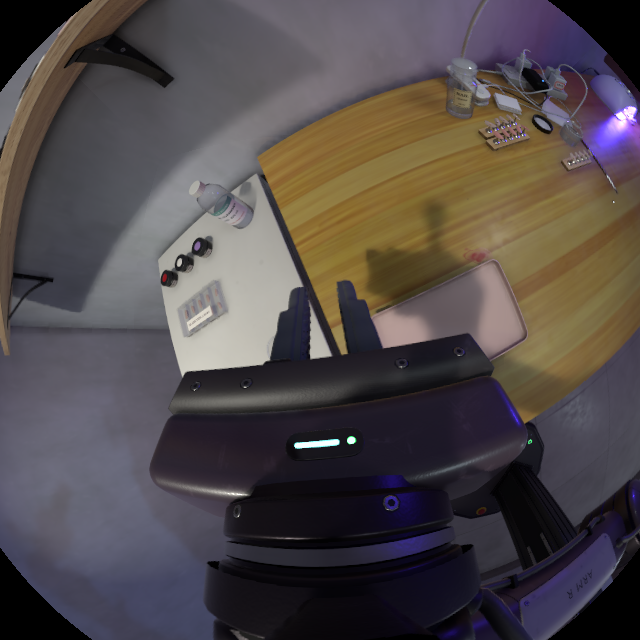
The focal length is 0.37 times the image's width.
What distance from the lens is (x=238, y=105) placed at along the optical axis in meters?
0.305

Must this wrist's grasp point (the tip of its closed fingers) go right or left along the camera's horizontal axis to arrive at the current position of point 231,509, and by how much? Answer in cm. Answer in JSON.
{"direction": "left", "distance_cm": 2.2}

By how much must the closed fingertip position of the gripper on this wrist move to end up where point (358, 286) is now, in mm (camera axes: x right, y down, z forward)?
(57, -35, 192)

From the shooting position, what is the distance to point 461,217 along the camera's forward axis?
0.301 meters

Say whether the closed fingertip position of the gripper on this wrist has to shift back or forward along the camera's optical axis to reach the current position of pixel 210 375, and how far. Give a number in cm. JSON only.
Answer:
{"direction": "back", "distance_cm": 8.4}

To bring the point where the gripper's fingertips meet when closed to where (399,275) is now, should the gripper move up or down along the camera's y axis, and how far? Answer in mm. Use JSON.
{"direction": "up", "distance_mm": 50}

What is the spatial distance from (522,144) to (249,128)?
0.563 meters

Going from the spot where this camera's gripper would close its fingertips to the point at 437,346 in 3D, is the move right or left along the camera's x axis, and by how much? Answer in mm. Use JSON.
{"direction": "right", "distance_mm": 38}

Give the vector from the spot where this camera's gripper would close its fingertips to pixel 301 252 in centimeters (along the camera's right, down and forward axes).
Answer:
(-3.3, -9.8, 22.6)

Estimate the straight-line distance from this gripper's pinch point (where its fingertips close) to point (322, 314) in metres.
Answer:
0.310

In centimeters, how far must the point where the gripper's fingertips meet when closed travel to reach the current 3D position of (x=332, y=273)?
21.5

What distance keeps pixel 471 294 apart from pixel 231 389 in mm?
334

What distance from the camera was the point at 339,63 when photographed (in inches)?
10.46

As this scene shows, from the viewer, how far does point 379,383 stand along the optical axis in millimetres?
65

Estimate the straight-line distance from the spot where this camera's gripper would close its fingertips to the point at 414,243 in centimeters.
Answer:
23.9

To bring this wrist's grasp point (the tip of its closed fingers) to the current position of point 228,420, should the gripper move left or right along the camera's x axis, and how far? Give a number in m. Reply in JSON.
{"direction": "left", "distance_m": 0.029}

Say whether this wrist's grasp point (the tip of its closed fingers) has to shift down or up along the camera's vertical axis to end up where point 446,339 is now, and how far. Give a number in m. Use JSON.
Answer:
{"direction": "down", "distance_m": 0.023}

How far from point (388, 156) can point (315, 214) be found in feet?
0.575

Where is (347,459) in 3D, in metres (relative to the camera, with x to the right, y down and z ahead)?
(0.006, 0.032, 0.047)

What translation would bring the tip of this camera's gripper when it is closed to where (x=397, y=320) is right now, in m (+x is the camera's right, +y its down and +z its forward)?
(0.106, 0.017, 0.157)
